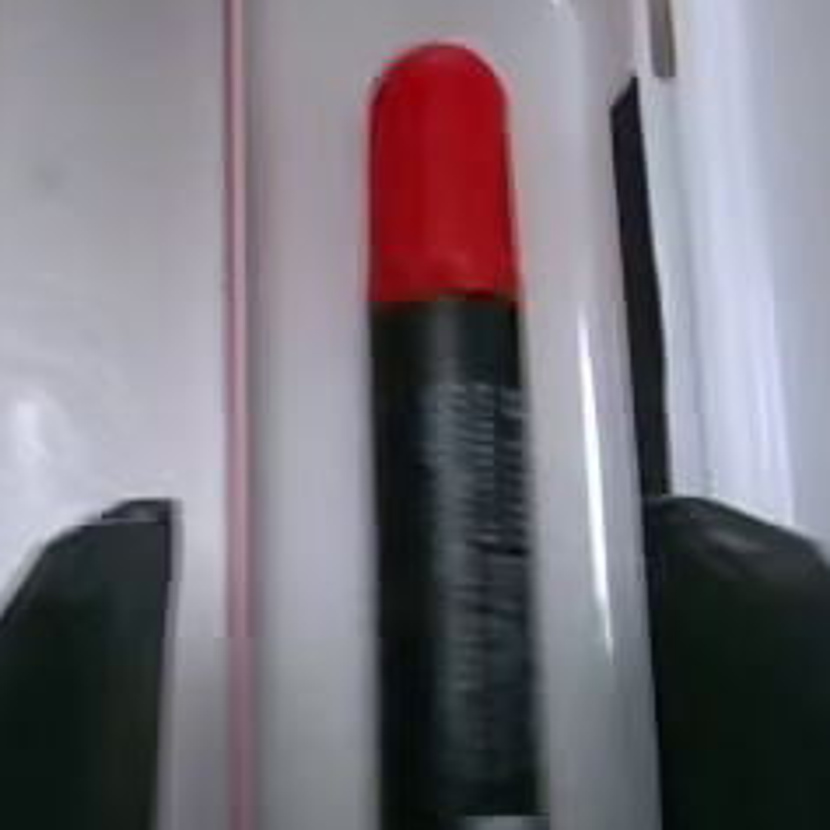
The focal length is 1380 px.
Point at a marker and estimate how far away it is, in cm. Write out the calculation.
Position in the image: (460, 782)
Endpoints: (381, 575), (532, 572)
Apparent size = √((532 − 381)² + (575 − 572)²) = 151 px
Actual size ≈ 1.6 cm
Distance from the camera = focal length × actual size / apparent size = 1380 × 1.6 / 151 = 14.6 cm
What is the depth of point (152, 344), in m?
0.16
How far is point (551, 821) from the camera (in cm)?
15.3
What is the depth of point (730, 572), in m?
0.10
